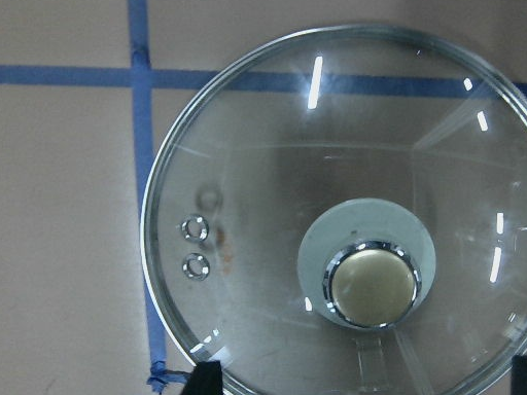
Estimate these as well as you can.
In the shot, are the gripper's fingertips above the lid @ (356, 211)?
no
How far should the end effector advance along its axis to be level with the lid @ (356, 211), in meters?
0.073 m
